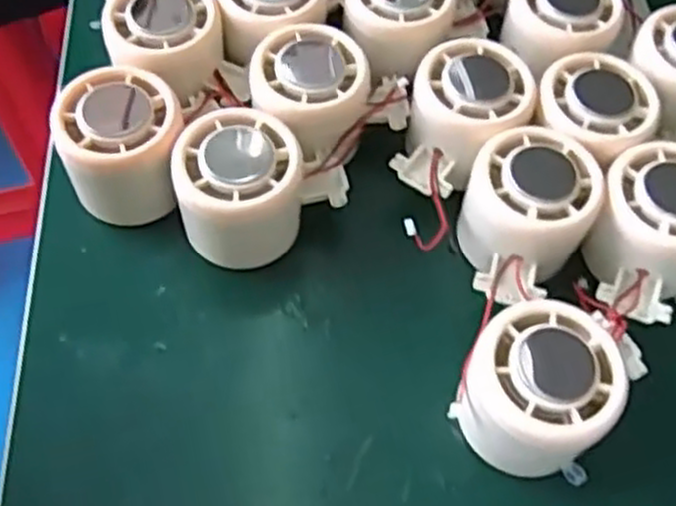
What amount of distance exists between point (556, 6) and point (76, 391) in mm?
287

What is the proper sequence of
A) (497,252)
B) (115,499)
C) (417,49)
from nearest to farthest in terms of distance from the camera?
(115,499)
(497,252)
(417,49)

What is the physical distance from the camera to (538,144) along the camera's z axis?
34.6 cm

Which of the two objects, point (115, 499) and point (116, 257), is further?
point (116, 257)

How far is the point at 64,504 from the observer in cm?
31.4

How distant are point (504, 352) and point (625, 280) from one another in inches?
3.24

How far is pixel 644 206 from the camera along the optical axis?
33.5cm

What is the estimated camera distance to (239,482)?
0.324 m

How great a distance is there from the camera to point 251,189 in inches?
12.91

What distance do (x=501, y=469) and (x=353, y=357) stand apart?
0.077m

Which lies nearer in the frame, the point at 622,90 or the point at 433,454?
the point at 433,454

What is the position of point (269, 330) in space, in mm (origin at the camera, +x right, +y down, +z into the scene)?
(-31, 34, 354)

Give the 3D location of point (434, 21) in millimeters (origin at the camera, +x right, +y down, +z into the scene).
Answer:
(47, -113, 380)

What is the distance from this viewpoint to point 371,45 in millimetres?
387

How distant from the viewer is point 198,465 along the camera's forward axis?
1.074 ft

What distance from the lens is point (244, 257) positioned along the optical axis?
1.189 ft

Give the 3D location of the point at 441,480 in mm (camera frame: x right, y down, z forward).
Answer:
(42, 92, 327)

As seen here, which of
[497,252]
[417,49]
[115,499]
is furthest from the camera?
[417,49]

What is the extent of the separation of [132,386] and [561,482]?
0.183m

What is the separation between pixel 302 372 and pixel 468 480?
0.082 metres

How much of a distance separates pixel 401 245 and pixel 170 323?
131mm

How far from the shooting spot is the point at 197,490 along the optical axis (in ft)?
1.057
